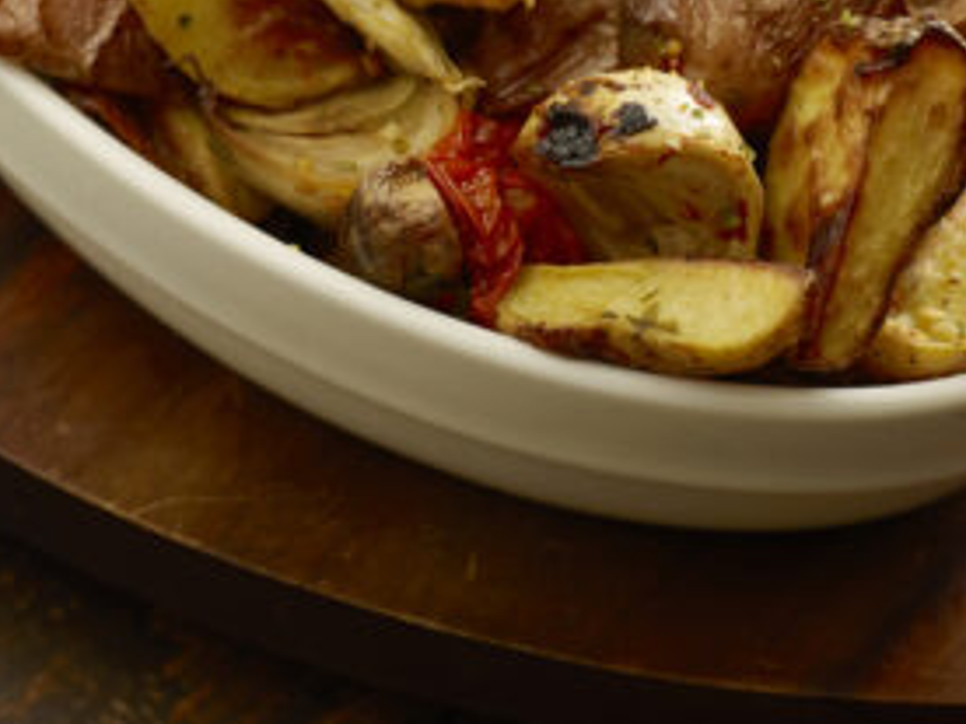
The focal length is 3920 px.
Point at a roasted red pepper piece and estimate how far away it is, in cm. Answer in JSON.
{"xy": [495, 211], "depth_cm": 66.2}
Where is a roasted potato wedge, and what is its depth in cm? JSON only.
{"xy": [866, 173], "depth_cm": 65.3}
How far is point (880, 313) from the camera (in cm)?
65.3
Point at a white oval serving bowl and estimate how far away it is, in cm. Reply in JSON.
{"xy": [463, 362], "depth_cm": 64.9}
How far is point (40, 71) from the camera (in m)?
0.681
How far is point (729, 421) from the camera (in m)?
0.645
